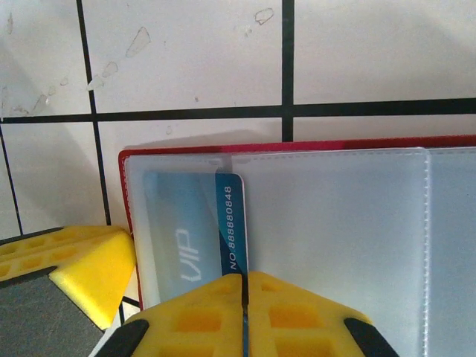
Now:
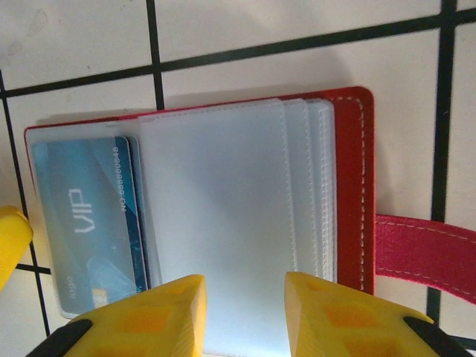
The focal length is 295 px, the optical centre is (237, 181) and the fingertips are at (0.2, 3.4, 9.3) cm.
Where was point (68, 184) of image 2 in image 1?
[175, 222]
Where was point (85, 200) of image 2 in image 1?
[192, 244]
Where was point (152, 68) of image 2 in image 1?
[281, 111]
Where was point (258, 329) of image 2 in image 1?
out of view
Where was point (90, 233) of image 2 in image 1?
[196, 283]
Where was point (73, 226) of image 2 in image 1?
[179, 271]
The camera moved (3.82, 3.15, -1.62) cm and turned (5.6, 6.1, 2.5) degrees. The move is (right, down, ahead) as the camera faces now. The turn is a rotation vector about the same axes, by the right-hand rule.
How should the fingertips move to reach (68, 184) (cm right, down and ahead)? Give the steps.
In image 1: (175, 222)
Lens distortion: small
Without the rotation = (175, 222) rotated by (-5.6, -6.1, -2.5) degrees = (142, 257)
Shift in x = 142 - 68 = 74 px
Pixels from centre = 142 - 237 = -95 px
Depth = (focal length * move right - pixels from centre * move ahead) / shift = (295 * 3.82 - (-95) * (-1.62)) / 74 = (1126.9 - 153.9) / 74 = 973 / 74 = 13.1 cm
Right of the camera = (x - centre x) * depth / focal length = (68 - 237) * 13.1 / 295 = -7.5 cm
Down from the camera = (y - centre y) * depth / focal length = (184 - 181) * 13.1 / 295 = 0.1 cm
From the fingertips = (right, down, depth) - fingertips = (-7.5, 0.1, 13.1) - (0.2, 3.4, 9.3) = (-7.7, -3.3, 3.8) cm
Would the fingertips close on that exact spot? no
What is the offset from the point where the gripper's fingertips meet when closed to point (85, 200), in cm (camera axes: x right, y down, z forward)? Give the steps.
In image 1: (192, 244)
Lens distortion: small
Without the rotation = (192, 244) rotated by (-5.6, -6.1, -2.5) degrees = (161, 279)
Shift in y = 279 - 200 = 79 px
Pixels from centre = 279 - 181 = 98 px
Depth = (focal length * move down - pixels from centre * move ahead) / shift = (295 * 3.15 - 98 * (-1.62)) / 79 = (929.25 - (-158.76)) / 79 = 1088.01 / 79 = 13.8 cm
Right of the camera = (x - centre x) * depth / focal length = (85 - 237) * 13.8 / 295 = -7.1 cm
Down from the camera = (y - centre y) * depth / focal length = (200 - 181) * 13.8 / 295 = 0.9 cm
From the fingertips = (right, down, depth) - fingertips = (-7.1, 0.9, 13.8) - (0.2, 3.4, 9.3) = (-7.3, -2.5, 4.5) cm
Would the fingertips close on that exact spot? no
